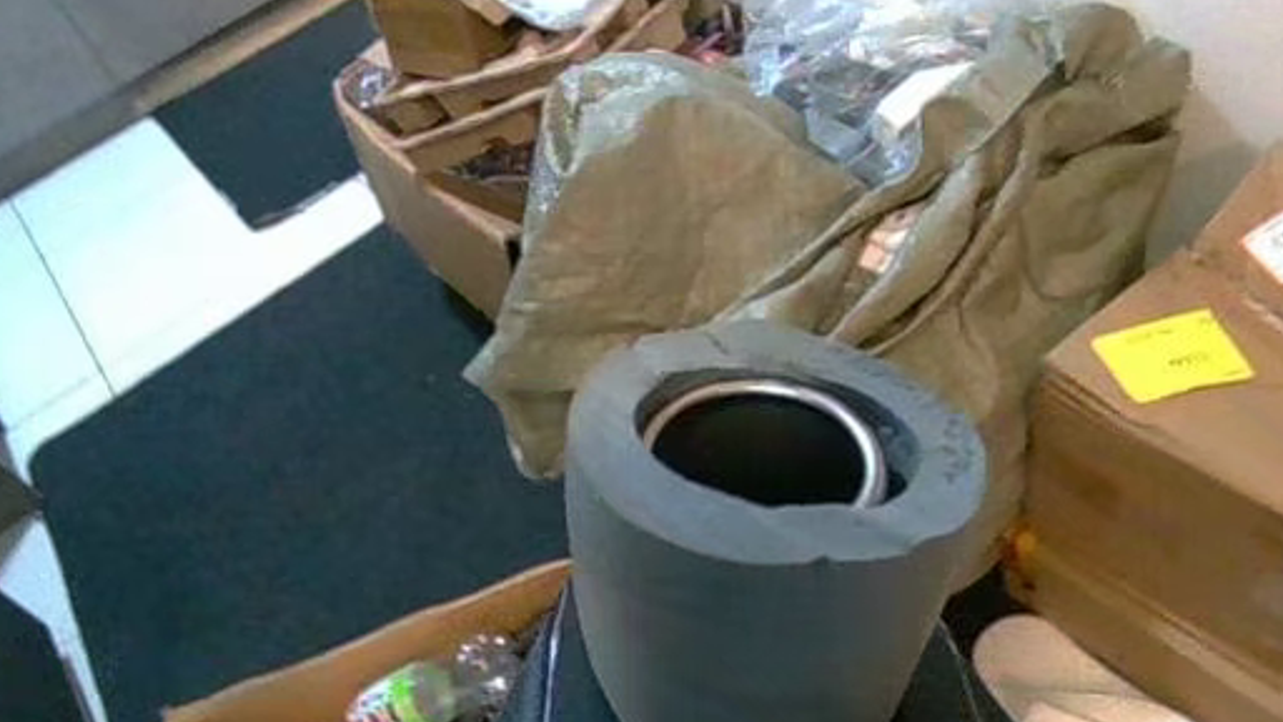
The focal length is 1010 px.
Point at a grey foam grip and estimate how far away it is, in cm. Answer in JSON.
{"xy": [680, 580], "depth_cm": 6.0}
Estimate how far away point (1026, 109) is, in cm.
72.2
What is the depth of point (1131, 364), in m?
0.706
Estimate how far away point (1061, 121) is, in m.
0.744
